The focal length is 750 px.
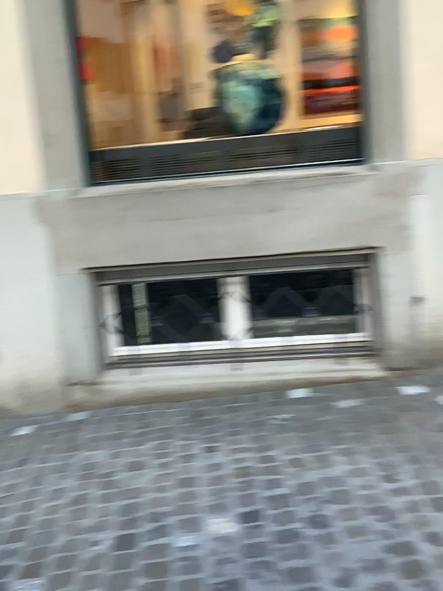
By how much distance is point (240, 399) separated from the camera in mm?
3807

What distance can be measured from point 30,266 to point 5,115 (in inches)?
30.6

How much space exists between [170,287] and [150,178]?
607 mm

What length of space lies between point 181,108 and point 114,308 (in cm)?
116

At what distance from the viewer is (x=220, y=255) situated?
3804 millimetres

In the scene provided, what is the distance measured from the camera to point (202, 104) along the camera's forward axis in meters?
4.02

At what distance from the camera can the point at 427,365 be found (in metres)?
3.84

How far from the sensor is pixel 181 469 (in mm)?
3115

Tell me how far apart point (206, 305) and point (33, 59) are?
1.57 m

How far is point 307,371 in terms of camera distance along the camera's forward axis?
3.94 metres

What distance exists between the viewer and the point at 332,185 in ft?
12.0

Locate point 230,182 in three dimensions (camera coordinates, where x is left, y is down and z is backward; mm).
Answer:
(-46, -571, -3726)

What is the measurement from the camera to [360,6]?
3.47m

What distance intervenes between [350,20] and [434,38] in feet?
1.34

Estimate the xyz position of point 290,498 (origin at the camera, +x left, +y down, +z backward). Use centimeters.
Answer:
(-25, 73, -278)

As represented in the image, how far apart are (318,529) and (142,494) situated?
0.74 m

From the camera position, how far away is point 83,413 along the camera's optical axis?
390cm

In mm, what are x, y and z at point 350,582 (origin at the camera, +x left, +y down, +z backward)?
(-377, 841, -2275)
